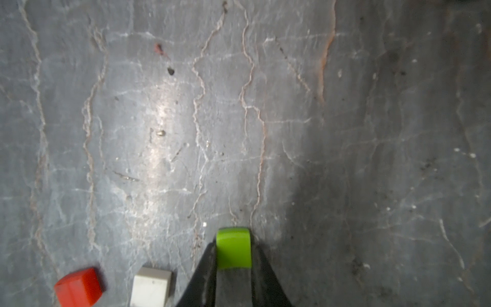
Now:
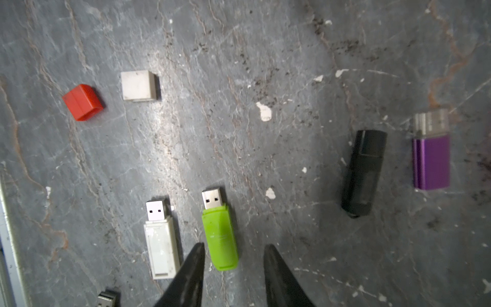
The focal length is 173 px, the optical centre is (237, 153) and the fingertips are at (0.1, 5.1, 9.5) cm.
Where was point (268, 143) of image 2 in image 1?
out of view
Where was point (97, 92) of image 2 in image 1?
[99, 274]
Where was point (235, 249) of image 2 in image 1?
out of view
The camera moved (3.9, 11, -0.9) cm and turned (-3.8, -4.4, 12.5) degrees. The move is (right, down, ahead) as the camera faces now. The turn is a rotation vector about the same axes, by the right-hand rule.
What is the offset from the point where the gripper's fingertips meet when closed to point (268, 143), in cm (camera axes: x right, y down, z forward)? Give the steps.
In image 1: out of view, so can't triangulate
Depth ≈ 11.6 cm
Right of the camera = (x - centre x) · depth / focal length = (268 - 237) · 11.6 / 173 = 2.1 cm
Down from the camera = (y - centre y) · depth / focal length = (143 - 153) · 11.6 / 173 = -0.7 cm
From the fingertips = (right, down, depth) - fingertips = (2.1, -0.7, 11.6) - (0.1, 5.1, 9.5) = (2.0, -5.8, 2.1) cm
Would the fingertips close on that exact spot? no
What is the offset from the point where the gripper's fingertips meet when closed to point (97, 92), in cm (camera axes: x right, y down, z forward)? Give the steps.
In image 1: (99, 274)
Lens distortion: small
Corrected for the turn = (99, 274) rotated by (3.8, 4.4, -12.5) degrees = (150, 275)
Shift in y = 275 - 92 = 183 px
Pixels from centre = 275 - 153 = 122 px
Depth = (focal length · move down - pixels from centre · move ahead) / shift = (173 · 11 - 122 · (-0.9)) / 183 = (1903 - (-109.8)) / 183 = 2012.8 / 183 = 11.0 cm
Right of the camera ≈ -8.9 cm
Down from the camera ≈ -3.7 cm
From the fingertips = (right, down, depth) - fingertips = (-8.9, -3.7, 11.0) - (0.1, 5.1, 9.5) = (-9.0, -8.8, 1.5) cm
Would the fingertips close on that exact spot? no
